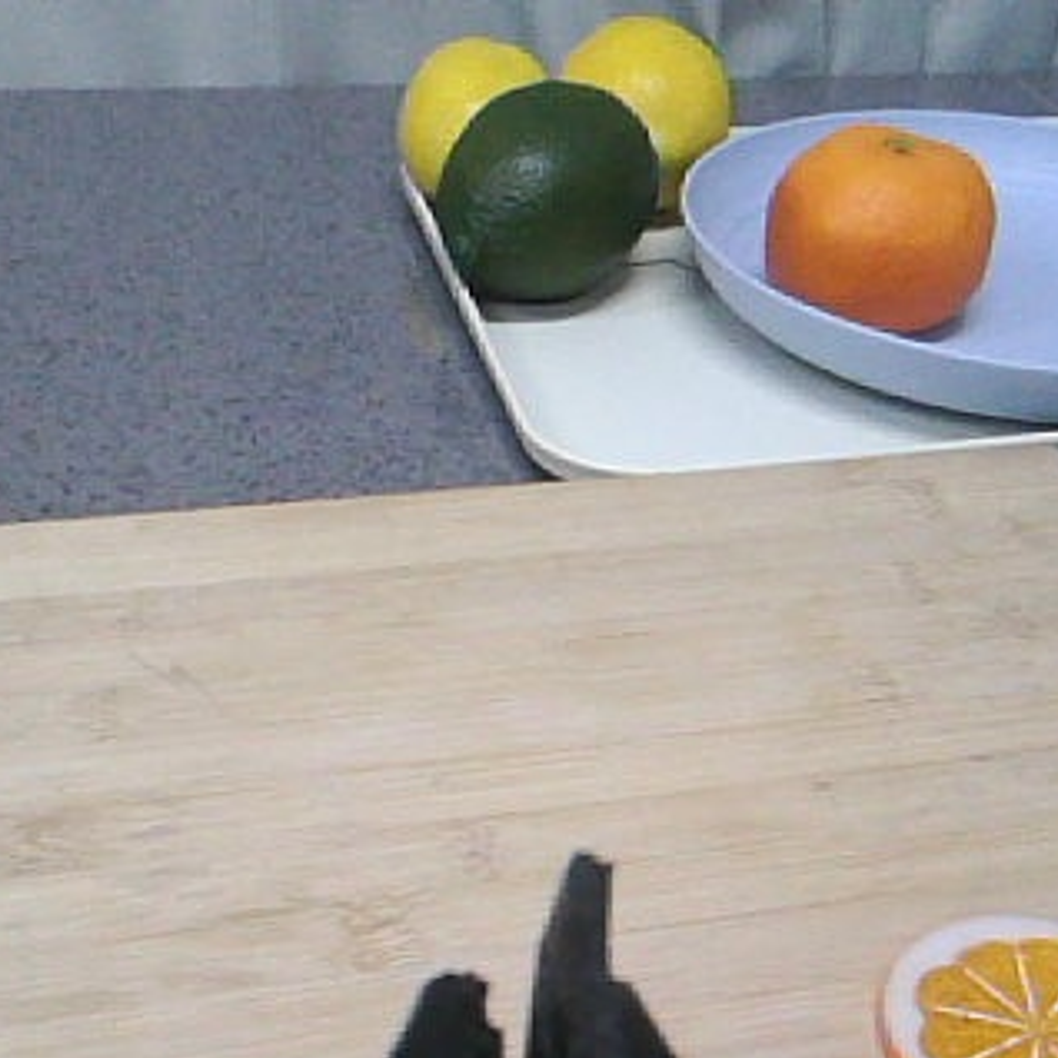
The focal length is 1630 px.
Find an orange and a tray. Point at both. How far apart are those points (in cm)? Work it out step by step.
Orange: at (880, 224), depth ≈ 50.3 cm
Tray: at (633, 380), depth ≈ 52.4 cm
Difference in the image plane ≈ 8.6 cm
Depth difference = 52.4 - 50.3 = 2.1 cm
Total distance = √(difference in the image plane² + depth difference²) = √(8.6² + 2.1²) = 8.9 cm
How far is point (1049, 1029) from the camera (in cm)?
29.3
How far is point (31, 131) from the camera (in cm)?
67.7
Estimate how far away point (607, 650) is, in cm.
38.2
